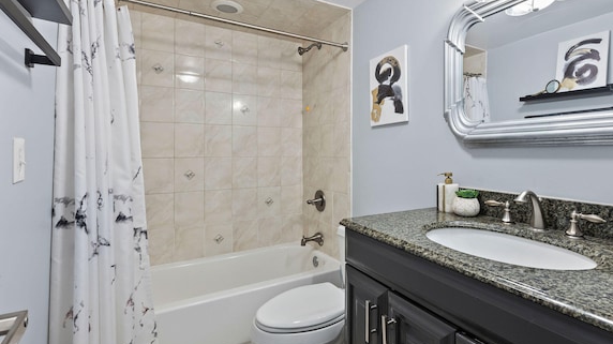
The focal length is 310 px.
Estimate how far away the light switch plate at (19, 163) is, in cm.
88.6
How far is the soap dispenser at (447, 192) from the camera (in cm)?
136.7
